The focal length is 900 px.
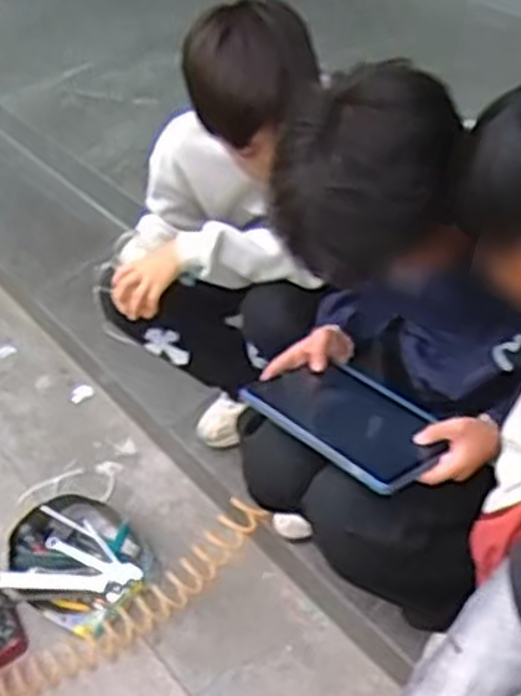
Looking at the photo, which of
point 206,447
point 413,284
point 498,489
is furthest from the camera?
point 206,447

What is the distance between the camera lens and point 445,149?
840 mm

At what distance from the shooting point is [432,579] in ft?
3.812

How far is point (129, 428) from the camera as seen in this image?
197.5 cm

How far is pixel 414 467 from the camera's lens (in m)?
1.091

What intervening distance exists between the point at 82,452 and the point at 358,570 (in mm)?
954

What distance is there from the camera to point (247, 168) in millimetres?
1210

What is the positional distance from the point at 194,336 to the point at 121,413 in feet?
1.705

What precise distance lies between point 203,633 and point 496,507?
731mm

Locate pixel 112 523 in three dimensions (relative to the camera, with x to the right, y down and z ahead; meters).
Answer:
(-0.290, 0.344, 1.763)

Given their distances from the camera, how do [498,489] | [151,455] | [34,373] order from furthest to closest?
[34,373]
[151,455]
[498,489]

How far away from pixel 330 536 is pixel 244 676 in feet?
1.734

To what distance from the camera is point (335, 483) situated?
1.094m

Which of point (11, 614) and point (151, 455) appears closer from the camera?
point (11, 614)

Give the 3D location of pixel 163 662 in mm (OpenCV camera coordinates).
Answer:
(-171, 555, 1573)

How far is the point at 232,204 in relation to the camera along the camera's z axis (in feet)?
4.695

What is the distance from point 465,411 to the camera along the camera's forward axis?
116.0cm

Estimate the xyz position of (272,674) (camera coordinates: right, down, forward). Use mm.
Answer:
(20, 567, 1539)

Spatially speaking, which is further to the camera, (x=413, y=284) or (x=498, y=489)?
(x=413, y=284)

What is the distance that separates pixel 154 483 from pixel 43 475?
242mm

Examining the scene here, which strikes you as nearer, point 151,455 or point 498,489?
point 498,489

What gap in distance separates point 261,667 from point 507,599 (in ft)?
2.263

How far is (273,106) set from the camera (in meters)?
1.091
